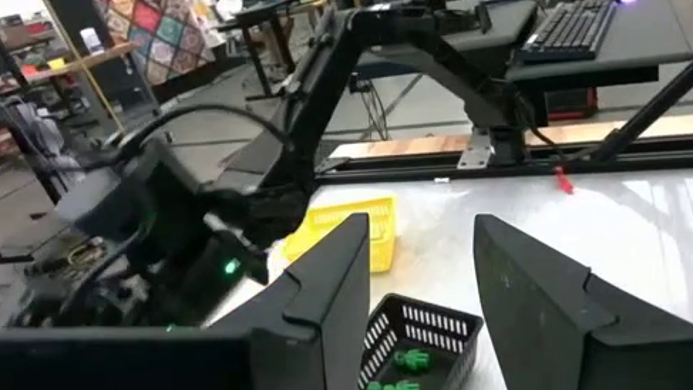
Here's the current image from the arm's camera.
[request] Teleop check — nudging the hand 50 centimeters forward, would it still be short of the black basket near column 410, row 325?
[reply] nope
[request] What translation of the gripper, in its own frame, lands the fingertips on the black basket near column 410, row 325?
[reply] right 2.0 centimeters; down 28.1 centimeters; forward 29.9 centimeters
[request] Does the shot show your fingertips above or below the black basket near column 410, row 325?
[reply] above
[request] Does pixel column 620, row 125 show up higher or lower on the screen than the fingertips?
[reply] higher
